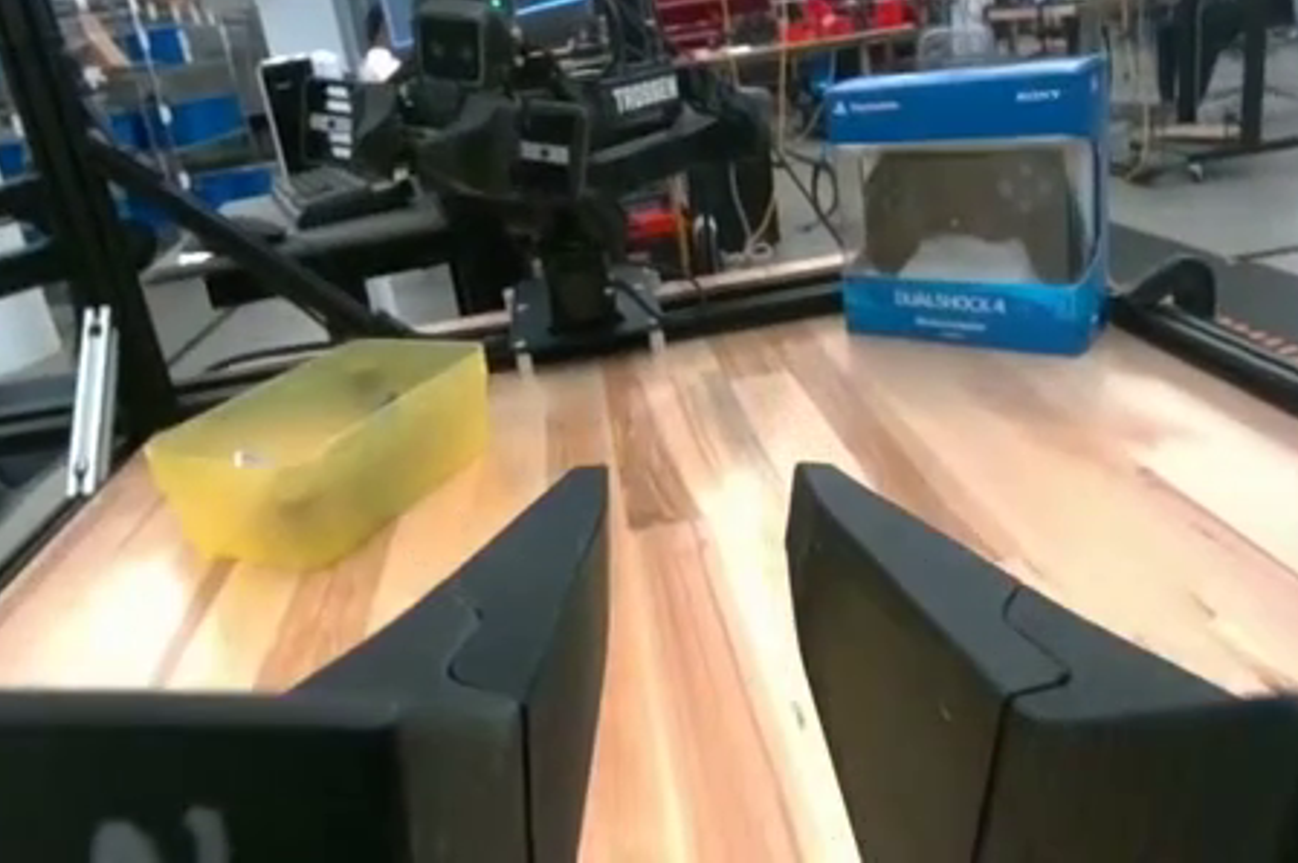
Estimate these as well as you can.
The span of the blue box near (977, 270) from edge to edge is 16 cm.
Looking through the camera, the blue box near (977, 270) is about 64 cm away.
